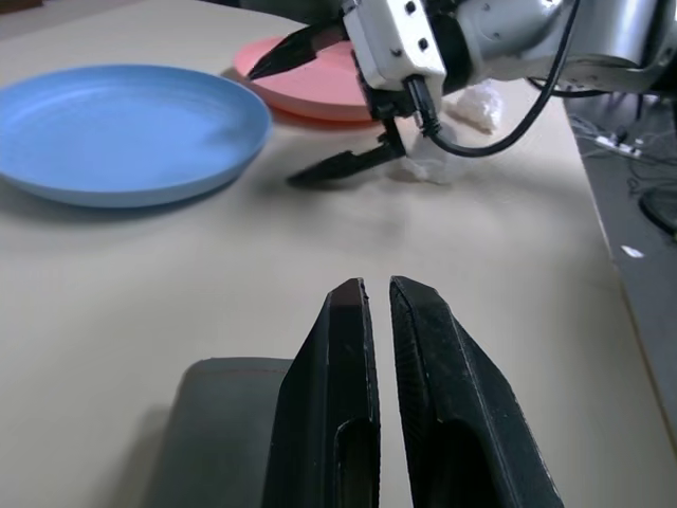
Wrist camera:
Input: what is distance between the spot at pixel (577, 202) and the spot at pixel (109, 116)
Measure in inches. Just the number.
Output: 14.8
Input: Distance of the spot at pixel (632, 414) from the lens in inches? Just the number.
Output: 7.7
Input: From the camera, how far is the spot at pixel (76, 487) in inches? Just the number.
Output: 5.6
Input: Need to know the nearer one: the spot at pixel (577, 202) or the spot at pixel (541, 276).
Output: spot at pixel (541, 276)
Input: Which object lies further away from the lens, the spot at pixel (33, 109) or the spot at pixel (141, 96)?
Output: spot at pixel (141, 96)
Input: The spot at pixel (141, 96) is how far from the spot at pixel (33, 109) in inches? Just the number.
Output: 3.1
